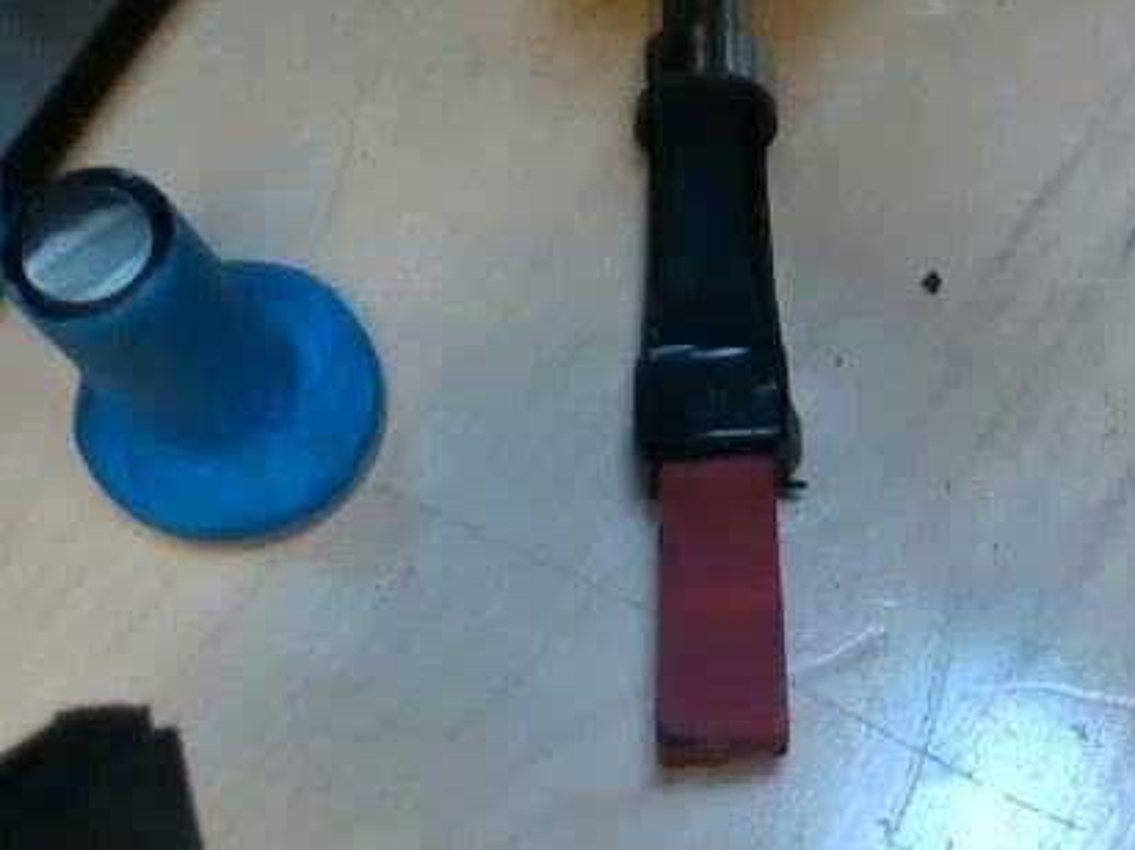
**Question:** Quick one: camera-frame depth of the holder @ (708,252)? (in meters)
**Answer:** about 0.284 meters

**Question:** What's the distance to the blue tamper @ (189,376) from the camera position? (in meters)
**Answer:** about 0.255 meters

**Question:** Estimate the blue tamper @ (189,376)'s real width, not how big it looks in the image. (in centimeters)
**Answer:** about 4.6 centimeters

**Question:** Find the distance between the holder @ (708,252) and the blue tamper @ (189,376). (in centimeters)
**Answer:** about 8.5 centimeters

